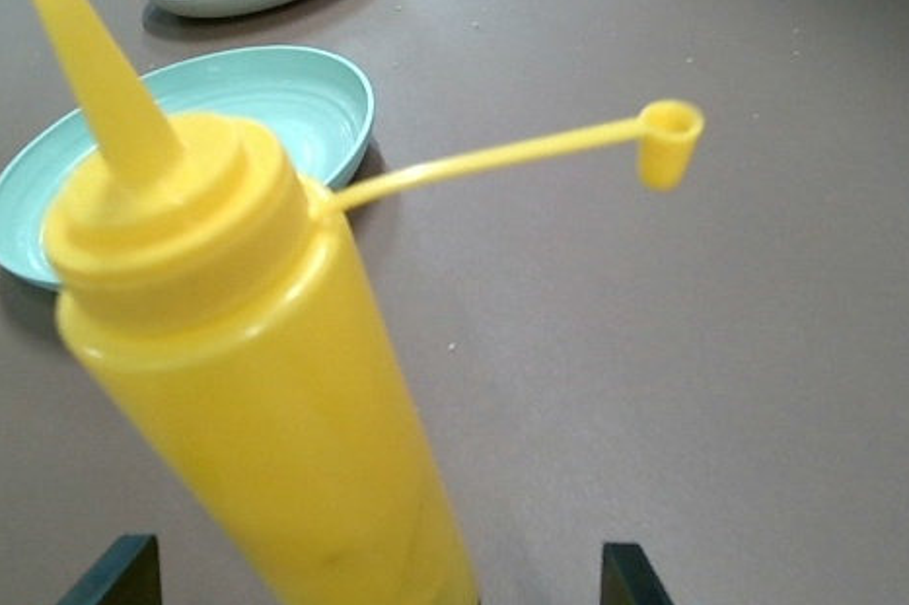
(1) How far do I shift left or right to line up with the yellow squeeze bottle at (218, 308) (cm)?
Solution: 1.9 cm to the left
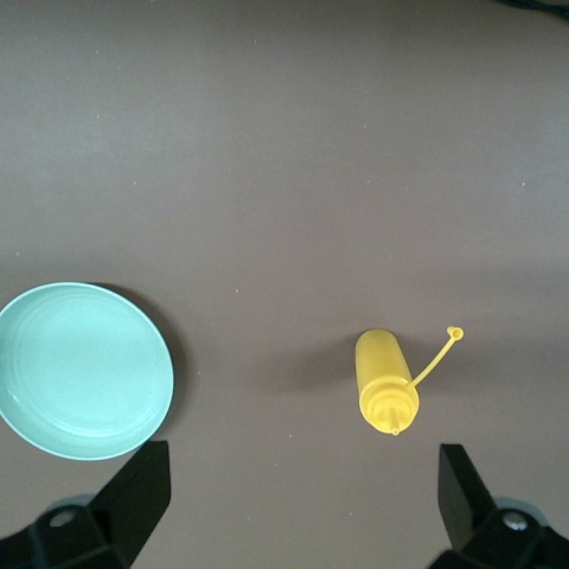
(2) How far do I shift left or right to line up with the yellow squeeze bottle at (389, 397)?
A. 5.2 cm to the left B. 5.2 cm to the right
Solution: B
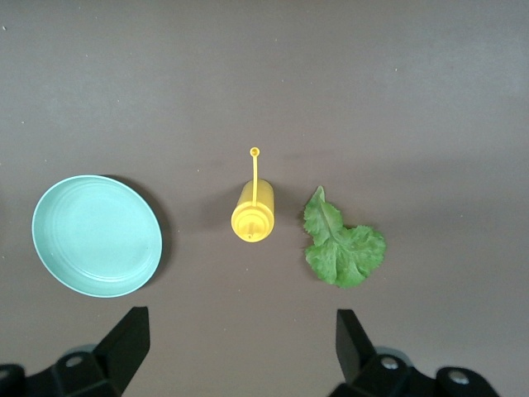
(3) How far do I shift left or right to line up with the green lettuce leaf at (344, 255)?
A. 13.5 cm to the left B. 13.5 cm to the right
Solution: B
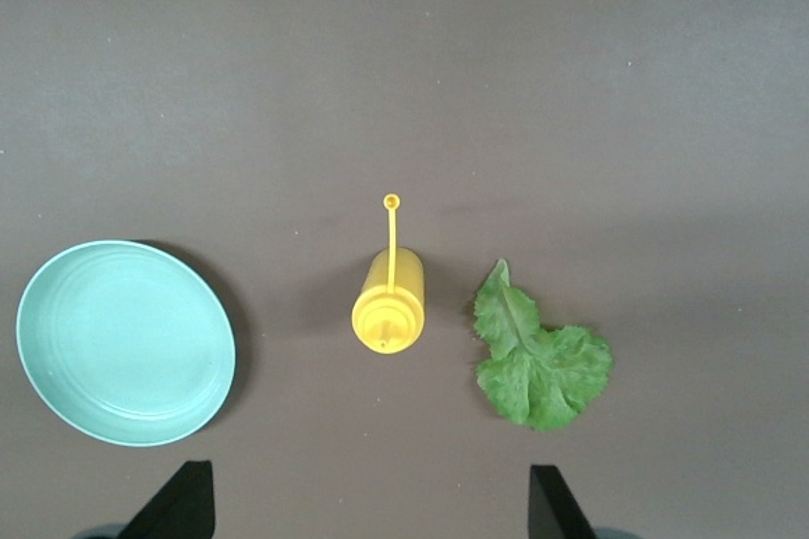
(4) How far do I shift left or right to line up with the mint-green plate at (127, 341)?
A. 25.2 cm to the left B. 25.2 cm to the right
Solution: A
